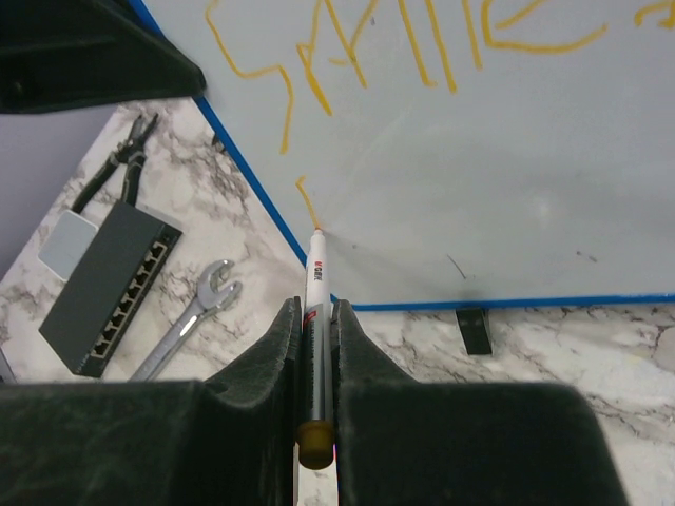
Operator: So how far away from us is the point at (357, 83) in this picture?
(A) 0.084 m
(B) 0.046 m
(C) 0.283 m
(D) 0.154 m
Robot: (D)
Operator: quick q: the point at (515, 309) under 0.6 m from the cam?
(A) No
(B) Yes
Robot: (B)
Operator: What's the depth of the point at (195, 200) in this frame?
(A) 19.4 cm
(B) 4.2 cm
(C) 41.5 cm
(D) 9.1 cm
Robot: (C)
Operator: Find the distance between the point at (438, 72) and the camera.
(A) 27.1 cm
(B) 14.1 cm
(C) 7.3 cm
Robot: (B)
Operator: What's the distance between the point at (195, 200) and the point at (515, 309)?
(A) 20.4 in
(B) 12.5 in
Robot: (B)
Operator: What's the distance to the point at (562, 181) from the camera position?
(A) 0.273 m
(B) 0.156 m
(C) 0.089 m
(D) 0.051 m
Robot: (B)
